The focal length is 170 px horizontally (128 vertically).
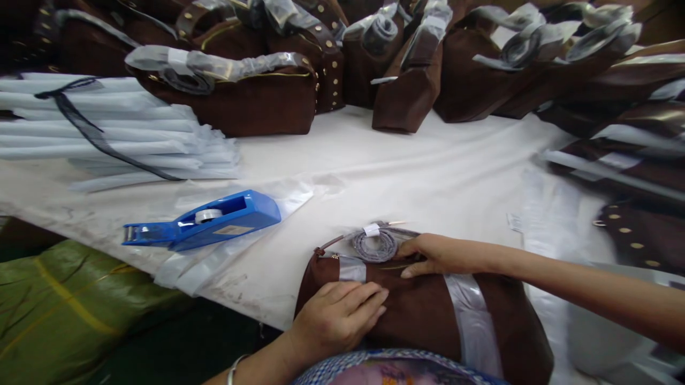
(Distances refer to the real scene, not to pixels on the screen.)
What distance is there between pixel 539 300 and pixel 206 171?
736 millimetres

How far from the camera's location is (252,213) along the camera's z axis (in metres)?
0.274

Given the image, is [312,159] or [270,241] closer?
[270,241]

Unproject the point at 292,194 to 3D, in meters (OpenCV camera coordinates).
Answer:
(-0.103, 0.006, 0.380)

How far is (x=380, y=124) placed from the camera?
45.1 centimetres

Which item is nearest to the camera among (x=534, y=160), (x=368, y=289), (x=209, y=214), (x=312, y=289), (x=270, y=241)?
(x=368, y=289)

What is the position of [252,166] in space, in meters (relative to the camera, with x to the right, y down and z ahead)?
(-0.212, -0.086, 0.413)

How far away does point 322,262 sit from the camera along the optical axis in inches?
10.78

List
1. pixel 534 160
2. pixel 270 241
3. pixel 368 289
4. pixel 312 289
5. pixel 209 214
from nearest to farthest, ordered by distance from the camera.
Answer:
pixel 368 289 → pixel 312 289 → pixel 209 214 → pixel 270 241 → pixel 534 160

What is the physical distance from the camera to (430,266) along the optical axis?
0.813 feet

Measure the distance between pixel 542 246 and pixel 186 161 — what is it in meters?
0.774

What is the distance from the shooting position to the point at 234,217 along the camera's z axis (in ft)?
0.898

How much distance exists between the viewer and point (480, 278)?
0.248m

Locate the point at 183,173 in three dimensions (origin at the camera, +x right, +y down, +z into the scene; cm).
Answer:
(-35.0, -5.8, 37.4)

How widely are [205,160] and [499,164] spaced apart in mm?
721

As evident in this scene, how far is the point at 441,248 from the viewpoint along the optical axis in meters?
0.235

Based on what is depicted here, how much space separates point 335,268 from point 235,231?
0.199 metres

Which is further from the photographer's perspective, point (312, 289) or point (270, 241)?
point (270, 241)

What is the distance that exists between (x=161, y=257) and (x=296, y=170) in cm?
35.6

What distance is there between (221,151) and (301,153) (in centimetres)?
18.6

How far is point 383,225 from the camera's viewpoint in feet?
1.029

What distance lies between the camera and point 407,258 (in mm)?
312
